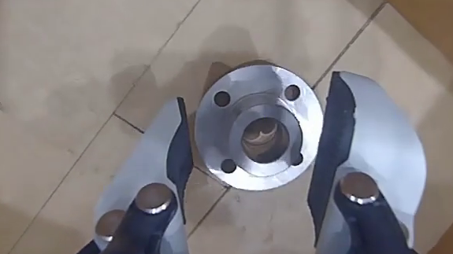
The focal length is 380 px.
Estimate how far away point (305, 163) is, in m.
0.164
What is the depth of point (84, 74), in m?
0.149
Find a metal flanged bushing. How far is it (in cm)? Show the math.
Pixel: (259, 119)
Edge pixels: (245, 188), (270, 64)
Apparent size = sqrt((270 - 245)**2 + (188 - 64)**2) = 126 px
Real size ~ 5.4 cm
Distance from the camera = focal length * real size / apparent size = 380 * 5.4 / 126 = 16.3 cm
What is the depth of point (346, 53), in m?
0.164
